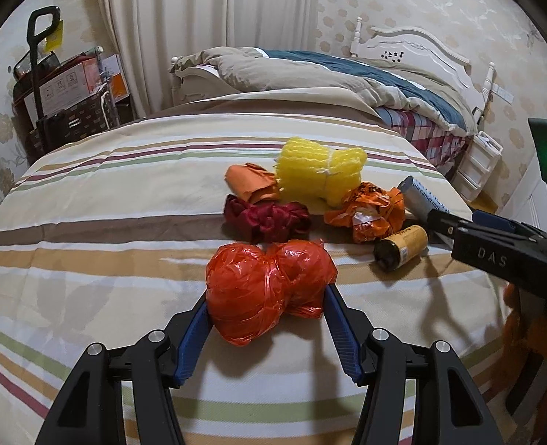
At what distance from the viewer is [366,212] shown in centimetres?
15.3

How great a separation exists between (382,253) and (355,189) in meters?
0.052

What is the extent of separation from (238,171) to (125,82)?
1.722 meters

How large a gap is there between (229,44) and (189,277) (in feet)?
6.808

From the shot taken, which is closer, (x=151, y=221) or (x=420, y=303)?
(x=420, y=303)

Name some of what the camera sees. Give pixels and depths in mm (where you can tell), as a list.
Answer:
- yellow bottle (401, 247): 141 mm
- yellow foam net (320, 170)
- worktop (101, 216): 173 mm
- crumpled orange packet (370, 212): 153 mm
- dark red crumpled wrapper (267, 220): 156 mm

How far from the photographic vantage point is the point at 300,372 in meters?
0.104

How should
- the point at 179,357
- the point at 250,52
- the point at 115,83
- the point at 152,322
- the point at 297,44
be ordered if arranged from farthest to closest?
the point at 297,44 → the point at 115,83 → the point at 250,52 → the point at 152,322 → the point at 179,357

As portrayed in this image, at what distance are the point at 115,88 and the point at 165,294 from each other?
1.702 m

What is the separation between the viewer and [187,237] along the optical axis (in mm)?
164

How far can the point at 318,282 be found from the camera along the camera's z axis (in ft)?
0.359

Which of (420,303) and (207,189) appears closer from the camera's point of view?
(420,303)

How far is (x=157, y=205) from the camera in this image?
0.611 ft

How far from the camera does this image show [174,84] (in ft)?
4.324

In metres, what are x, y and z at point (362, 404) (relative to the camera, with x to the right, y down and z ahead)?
(0.051, 0.101, 0.089)

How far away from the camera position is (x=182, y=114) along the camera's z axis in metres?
0.335

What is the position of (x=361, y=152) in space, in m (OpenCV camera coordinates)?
(0.067, -0.053, 0.158)

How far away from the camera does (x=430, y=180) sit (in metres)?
0.255
